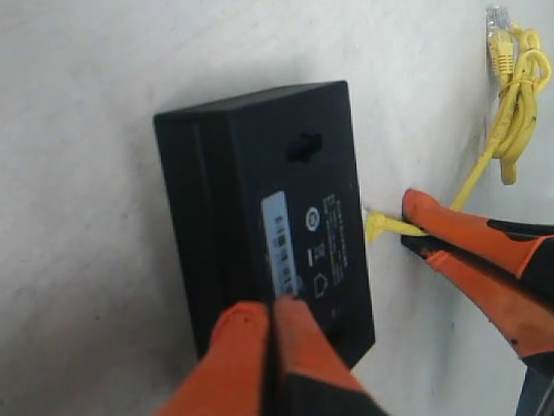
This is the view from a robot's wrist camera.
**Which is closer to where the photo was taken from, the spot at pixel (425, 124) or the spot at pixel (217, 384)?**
the spot at pixel (217, 384)

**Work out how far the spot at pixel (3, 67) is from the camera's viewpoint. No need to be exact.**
10cm

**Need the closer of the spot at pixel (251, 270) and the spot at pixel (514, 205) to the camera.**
the spot at pixel (251, 270)

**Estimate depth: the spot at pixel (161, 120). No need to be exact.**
13cm

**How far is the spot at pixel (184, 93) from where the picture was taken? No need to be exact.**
14cm

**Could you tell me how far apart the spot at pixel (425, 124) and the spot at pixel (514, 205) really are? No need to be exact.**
17cm

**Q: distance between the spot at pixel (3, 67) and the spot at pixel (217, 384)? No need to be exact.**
7cm

